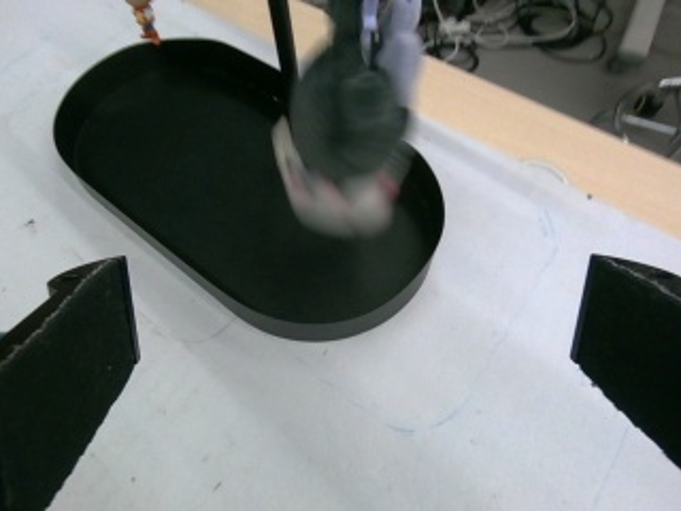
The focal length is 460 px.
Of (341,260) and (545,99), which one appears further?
(545,99)

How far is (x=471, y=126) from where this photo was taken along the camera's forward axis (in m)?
0.371

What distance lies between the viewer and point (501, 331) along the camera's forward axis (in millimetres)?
270

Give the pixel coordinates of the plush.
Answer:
(347, 118)

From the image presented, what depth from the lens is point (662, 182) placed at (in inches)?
13.72

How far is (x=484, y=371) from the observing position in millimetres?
259

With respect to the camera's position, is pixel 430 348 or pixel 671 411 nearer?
pixel 671 411

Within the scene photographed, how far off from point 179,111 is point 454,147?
0.212 meters

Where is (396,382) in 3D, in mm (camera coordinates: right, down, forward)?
(30, 69, 255)

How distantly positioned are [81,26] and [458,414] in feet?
1.507

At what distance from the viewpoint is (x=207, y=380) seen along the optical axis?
0.832 feet

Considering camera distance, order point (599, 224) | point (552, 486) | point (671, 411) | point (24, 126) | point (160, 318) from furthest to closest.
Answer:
point (24, 126) > point (599, 224) > point (160, 318) > point (552, 486) > point (671, 411)

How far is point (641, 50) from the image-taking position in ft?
4.116

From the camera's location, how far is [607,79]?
1.297 m

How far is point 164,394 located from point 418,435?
13.8 centimetres

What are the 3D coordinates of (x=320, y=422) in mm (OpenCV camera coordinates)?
(-11, 88, 244)

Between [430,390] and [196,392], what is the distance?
0.419 ft

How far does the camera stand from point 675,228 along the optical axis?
1.078 ft
